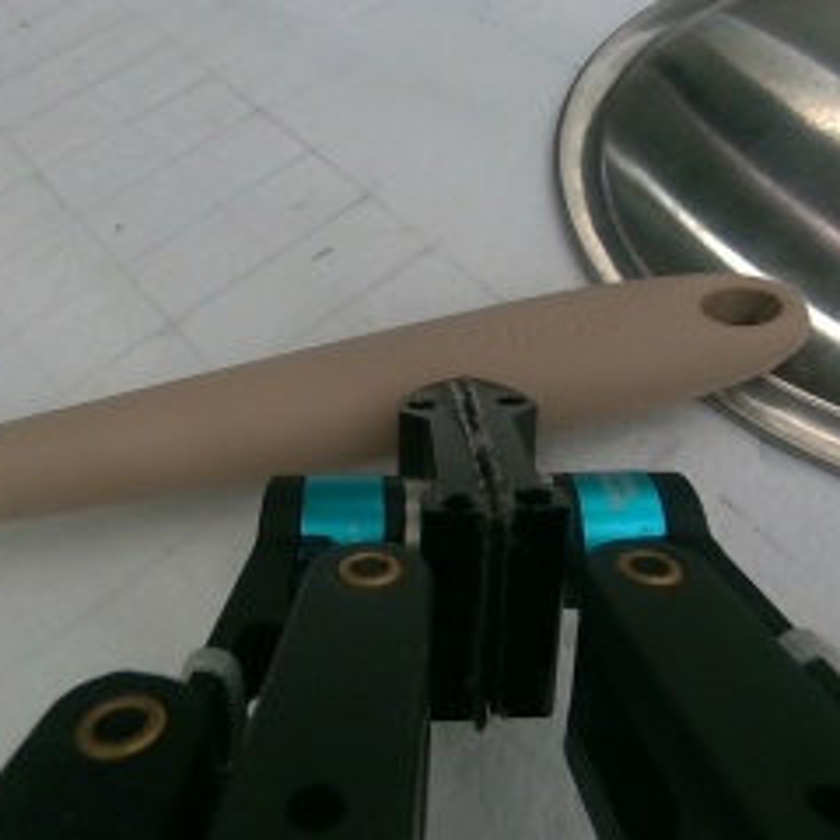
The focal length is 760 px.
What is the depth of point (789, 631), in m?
0.06
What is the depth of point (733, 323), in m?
0.11
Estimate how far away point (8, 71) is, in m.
0.19
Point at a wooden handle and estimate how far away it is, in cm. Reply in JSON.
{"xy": [624, 348], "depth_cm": 9.9}
